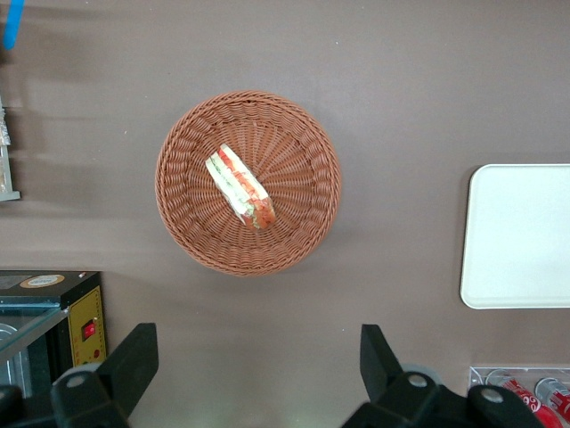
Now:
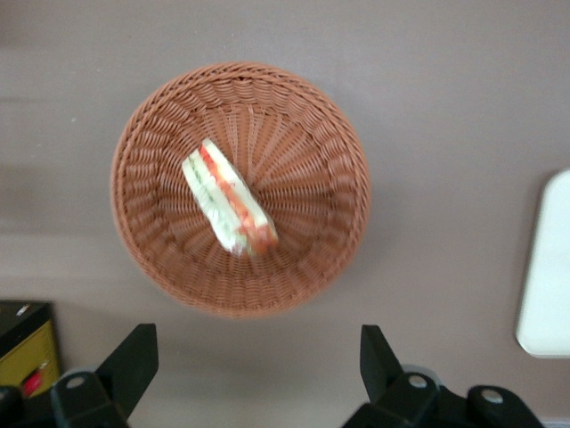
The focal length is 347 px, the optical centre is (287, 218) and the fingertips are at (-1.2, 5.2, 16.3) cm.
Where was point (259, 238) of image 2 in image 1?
[262, 212]
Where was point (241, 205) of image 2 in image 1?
[250, 185]
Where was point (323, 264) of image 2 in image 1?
[309, 235]
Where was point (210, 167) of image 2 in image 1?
[227, 162]
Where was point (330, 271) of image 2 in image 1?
[314, 239]
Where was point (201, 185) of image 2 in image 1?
[221, 174]
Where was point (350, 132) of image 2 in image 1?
[325, 137]
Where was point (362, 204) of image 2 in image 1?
[335, 189]
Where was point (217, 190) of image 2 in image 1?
[232, 177]
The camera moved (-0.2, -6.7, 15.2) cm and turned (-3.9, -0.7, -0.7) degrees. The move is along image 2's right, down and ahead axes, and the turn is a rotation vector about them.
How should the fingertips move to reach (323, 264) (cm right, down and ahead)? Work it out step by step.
Same point in image 1: (309, 235)
Lens distortion: small
Corrected for the turn = (309, 235) rotated by (3.9, 0.7, 0.7) degrees = (313, 212)
Parallax in y = 212 - 264 = -52 px
Pixels from centre = 212 - 218 = -6 px
Depth = (focal length · move down - pixels from centre · move ahead) / parallax = (347 · (-6.7) - (-6) · 15.2) / (-52) = (-2324.9 - (-91.2)) / (-52) = -2233.7 / (-52) = 43.0 cm
Right of the camera = (x - centre x) · depth / focal length = (323 - 287) · 43.0 / 347 = 4.5 cm
Down from the camera = (y - centre y) · depth / focal length = (264 - 218) · 43.0 / 347 = 5.7 cm
Offset = (right, down, depth) - fingertips = (4.5, 5.7, 43.0) - (-1.2, 5.2, 16.3) = (5.7, 0.5, 26.7) cm
Between the fingers? no
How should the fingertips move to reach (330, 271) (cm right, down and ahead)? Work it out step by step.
Same point in image 1: (314, 239)
Lens distortion: small
Corrected for the turn = (314, 239) rotated by (3.9, 0.7, 0.7) degrees = (318, 216)
Parallax in y = 216 - 271 = -55 px
Pixels from centre = 216 - 218 = -2 px
Depth = (focal length · move down - pixels from centre · move ahead) / parallax = (347 · (-6.7) - (-2) · 15.2) / (-55) = (-2324.9 - (-30.4)) / (-55) = -2294.5 / (-55) = 41.7 cm
Right of the camera = (x - centre x) · depth / focal length = (330 - 287) · 41.7 / 347 = 5.2 cm
Down from the camera = (y - centre y) · depth / focal length = (271 - 218) · 41.7 / 347 = 6.4 cm
Offset = (right, down, depth) - fingertips = (5.2, 6.4, 41.7) - (-1.2, 5.2, 16.3) = (6.4, 1.2, 25.4) cm
Between the fingers? no
